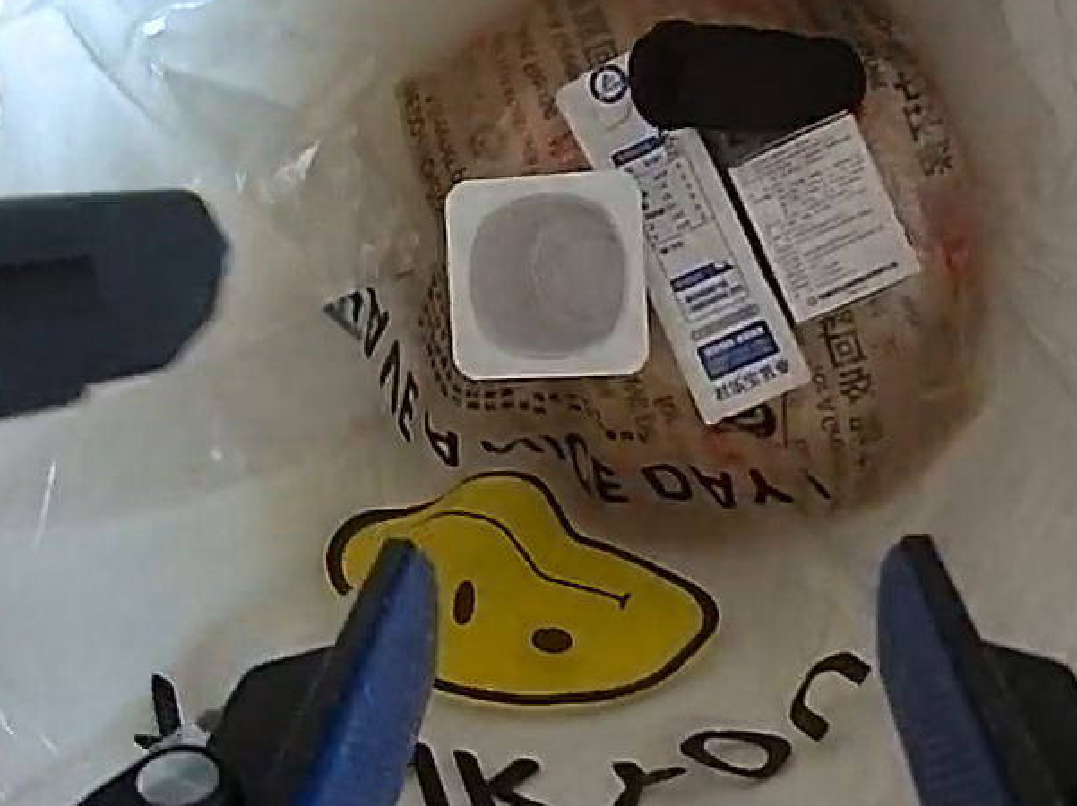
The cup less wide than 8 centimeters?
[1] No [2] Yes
2
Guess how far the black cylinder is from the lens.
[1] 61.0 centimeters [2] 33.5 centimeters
2
